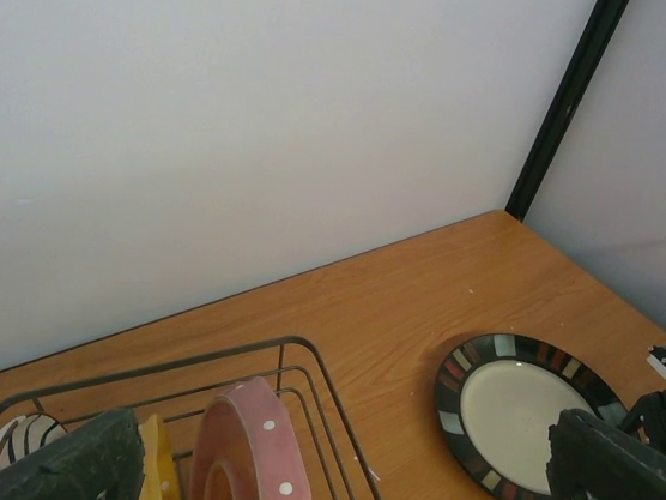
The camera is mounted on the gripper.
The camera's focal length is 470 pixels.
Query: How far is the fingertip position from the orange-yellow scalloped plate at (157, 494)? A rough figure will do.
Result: roughly 19cm
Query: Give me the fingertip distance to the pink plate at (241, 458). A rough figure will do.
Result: roughly 22cm
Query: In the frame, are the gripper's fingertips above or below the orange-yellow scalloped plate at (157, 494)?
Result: above
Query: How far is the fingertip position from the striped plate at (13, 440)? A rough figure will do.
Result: roughly 28cm
